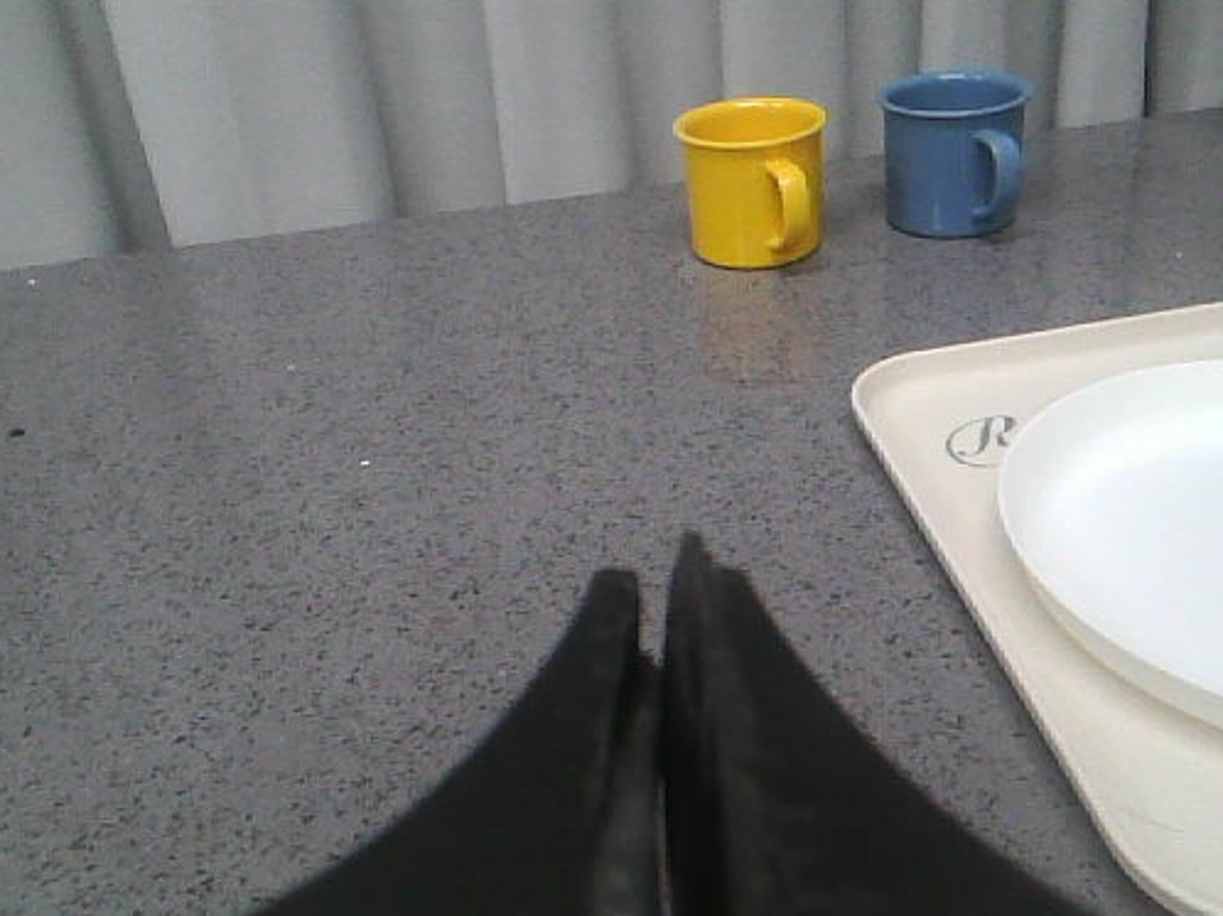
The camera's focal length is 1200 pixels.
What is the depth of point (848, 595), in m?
0.374
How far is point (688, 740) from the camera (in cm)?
9.9
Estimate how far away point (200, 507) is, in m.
0.454
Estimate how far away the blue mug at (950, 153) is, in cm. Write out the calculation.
Actual span ≈ 7.1 cm
Edges: (885, 153), (1020, 153)
Span in the image = 1020 - 885 = 135 px
Depth = focal length · actual span / span in the image = 1200 · 7.1 / 135 = 63.1 cm
